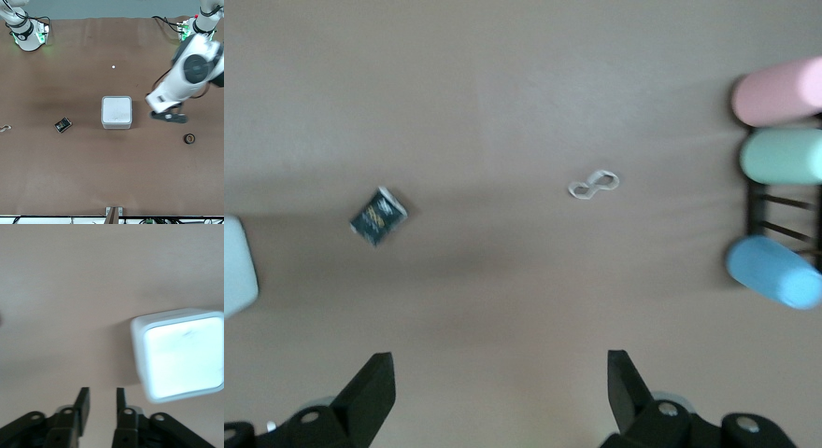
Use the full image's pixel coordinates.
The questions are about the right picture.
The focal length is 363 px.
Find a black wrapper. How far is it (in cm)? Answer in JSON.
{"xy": [377, 215], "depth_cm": 52.7}
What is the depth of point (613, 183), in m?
0.534
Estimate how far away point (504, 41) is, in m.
0.494
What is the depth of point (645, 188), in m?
0.535
